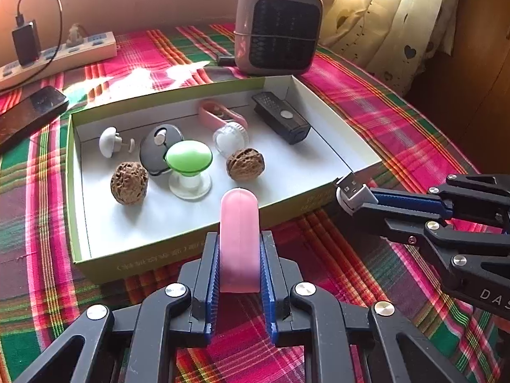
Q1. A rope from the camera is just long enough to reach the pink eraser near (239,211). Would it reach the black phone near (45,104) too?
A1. No

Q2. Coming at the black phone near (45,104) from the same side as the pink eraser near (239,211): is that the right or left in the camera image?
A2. Right

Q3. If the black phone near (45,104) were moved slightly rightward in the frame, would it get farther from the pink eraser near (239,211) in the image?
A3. No

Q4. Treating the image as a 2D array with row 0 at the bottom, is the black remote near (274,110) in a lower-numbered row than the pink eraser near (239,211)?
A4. No

